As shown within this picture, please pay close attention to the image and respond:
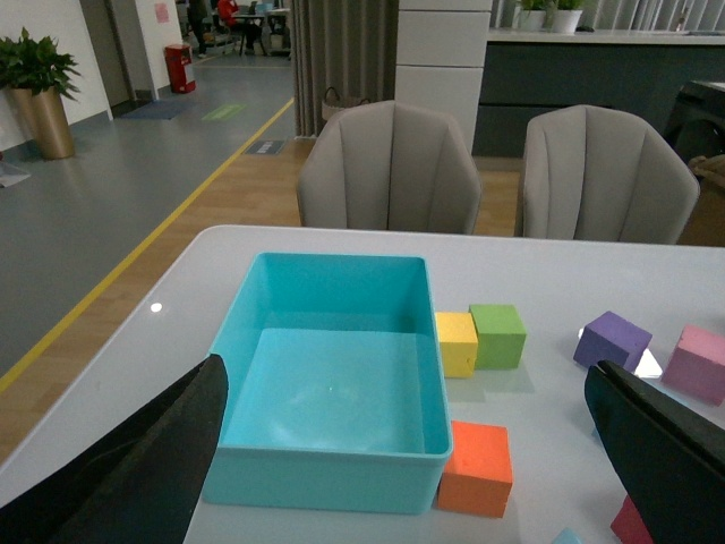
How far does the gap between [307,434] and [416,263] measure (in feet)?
0.879

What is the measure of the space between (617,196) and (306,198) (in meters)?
0.691

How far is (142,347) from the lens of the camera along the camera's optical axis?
2.082 feet

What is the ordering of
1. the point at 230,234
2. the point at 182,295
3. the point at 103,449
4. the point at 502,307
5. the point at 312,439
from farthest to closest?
the point at 230,234
the point at 182,295
the point at 502,307
the point at 312,439
the point at 103,449

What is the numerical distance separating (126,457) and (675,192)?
46.09 inches

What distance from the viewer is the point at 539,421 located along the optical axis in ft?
1.718

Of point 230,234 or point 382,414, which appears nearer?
point 382,414

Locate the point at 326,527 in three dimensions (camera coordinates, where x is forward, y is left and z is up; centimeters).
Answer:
(41.9, 3.3, -23.3)

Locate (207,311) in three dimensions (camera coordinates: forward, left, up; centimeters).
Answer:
(70.8, 24.2, -5.2)

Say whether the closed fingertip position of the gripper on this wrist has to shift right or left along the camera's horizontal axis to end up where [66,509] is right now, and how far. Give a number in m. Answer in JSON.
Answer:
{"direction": "left", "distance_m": 0.048}

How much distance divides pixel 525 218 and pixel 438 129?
0.272 meters

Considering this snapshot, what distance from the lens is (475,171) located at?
3.218 feet

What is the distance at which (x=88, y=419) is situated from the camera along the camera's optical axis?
525 mm

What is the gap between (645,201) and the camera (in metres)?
0.991

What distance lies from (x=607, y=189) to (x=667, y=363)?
0.518 metres

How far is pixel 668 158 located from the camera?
0.967 m

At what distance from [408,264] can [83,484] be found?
22.79 inches

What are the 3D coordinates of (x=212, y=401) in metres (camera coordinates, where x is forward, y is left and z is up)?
(0.093, 0.031, -0.025)

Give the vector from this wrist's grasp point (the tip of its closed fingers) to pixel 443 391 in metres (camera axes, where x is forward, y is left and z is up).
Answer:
(0.319, -0.067, -0.084)

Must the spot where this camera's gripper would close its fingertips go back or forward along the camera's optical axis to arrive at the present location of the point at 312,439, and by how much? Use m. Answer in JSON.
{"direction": "forward", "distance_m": 0.398}

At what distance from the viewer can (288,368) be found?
1.947ft

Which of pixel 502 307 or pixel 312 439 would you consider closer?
pixel 312 439

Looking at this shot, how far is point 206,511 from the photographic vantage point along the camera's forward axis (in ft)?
1.416

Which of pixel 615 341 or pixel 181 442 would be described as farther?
pixel 615 341

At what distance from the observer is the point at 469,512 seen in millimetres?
428

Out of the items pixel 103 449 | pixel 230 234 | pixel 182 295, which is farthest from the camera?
pixel 230 234

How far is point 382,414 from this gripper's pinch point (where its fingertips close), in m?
0.449
